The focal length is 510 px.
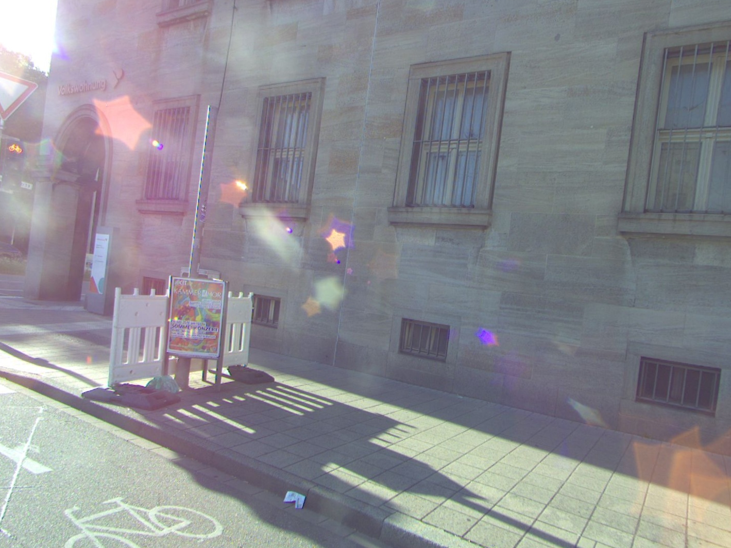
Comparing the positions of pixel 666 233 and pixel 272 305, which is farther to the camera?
pixel 272 305

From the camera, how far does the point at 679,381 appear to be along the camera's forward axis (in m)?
5.87

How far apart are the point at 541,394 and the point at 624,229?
88.7 inches

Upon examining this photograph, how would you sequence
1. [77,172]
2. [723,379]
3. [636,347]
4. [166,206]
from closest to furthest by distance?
[723,379]
[636,347]
[166,206]
[77,172]

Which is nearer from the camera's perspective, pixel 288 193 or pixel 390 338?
pixel 390 338

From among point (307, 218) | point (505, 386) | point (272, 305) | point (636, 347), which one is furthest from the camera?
point (272, 305)

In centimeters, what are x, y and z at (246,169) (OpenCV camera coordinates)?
(-229, -192, 1004)

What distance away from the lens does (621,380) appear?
6.03 meters

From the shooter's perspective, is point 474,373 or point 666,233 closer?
point 666,233

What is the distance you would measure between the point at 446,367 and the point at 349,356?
1.75 metres

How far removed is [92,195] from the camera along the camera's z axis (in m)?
15.2

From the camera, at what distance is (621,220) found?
612 cm

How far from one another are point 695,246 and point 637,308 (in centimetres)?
92

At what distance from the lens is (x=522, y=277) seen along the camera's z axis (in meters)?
6.86

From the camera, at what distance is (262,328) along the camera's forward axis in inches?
371

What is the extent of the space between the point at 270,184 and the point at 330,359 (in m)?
3.65

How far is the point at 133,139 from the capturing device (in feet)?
40.2

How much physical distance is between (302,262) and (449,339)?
10.2ft

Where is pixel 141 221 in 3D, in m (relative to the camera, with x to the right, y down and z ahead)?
(-5.04, -1.14, 11.81)

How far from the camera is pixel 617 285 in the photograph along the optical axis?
6177 mm

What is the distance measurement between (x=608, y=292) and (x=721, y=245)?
129 centimetres

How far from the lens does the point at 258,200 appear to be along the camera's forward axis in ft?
31.9

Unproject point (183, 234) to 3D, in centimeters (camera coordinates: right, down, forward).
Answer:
(-381, -80, 1093)
